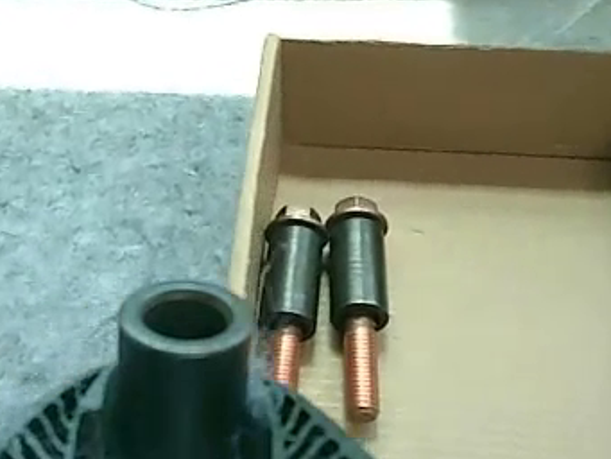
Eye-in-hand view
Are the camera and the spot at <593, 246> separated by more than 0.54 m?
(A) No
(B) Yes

A

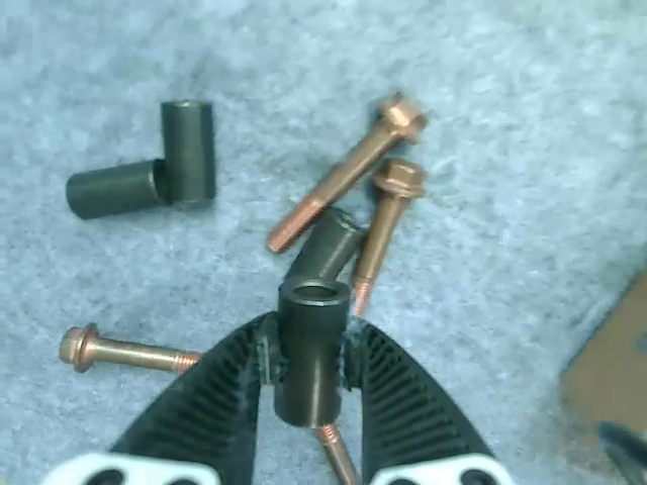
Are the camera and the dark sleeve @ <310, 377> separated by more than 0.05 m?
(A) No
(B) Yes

B

